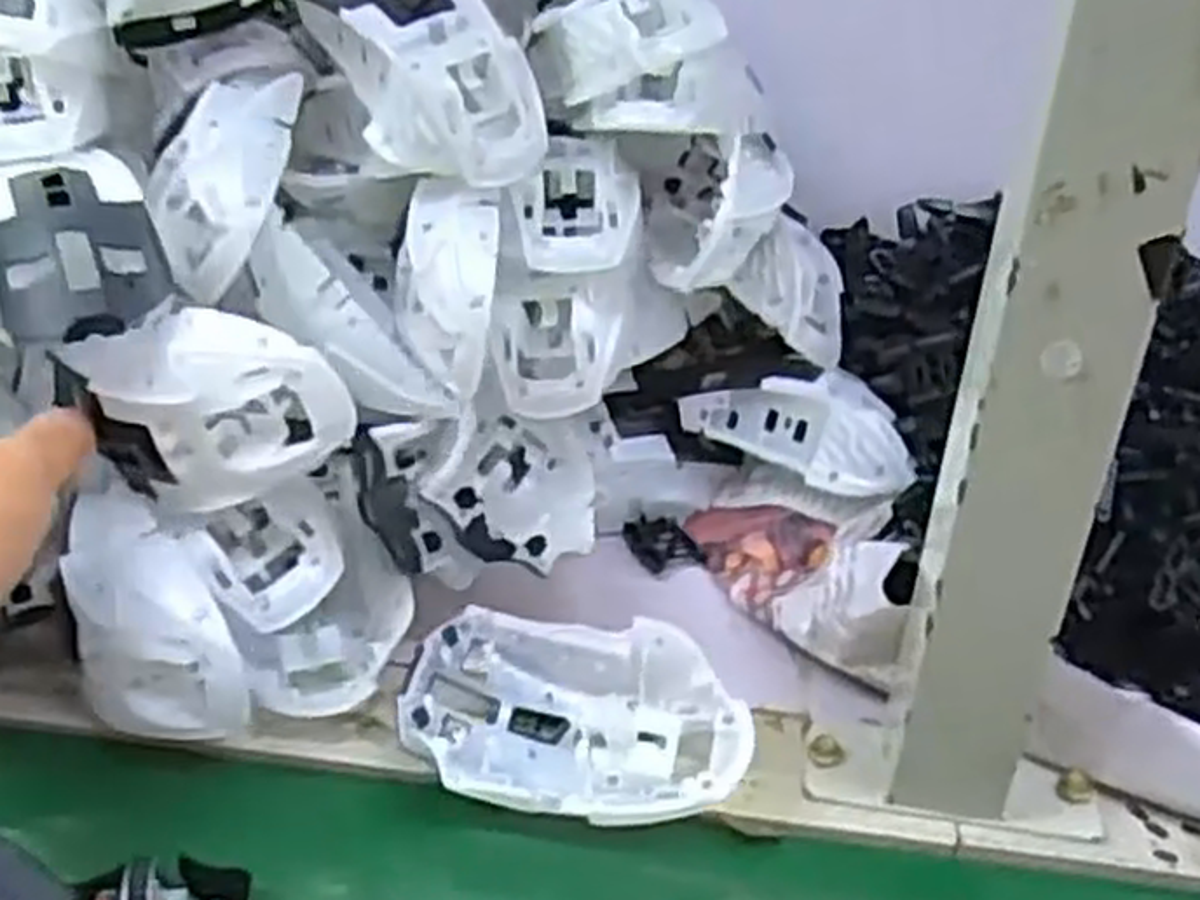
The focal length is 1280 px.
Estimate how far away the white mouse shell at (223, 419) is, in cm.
42.0
